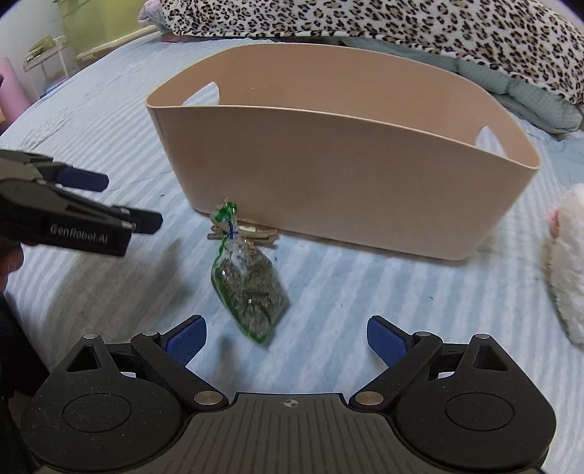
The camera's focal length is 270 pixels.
How far does the camera sit from the point at (250, 287)? Use cm. around 16.5 centimetres
Based on this photo, what's the distance between the surface at (393, 302) and the point at (250, 287)? Use cm. around 10.7 centimetres
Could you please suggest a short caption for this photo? A black gripper reaches towards a small item beside an open cardboard-coloured box.
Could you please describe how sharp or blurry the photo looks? The photo looks fairly clear, with the main objects easy to make out.
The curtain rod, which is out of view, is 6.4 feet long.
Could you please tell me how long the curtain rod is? 6.4 feet
More than 37 centimetres between the camera and the surface at (202, 86)? no
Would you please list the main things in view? Open box, small green-edged item, striped cloth, black gripper parts
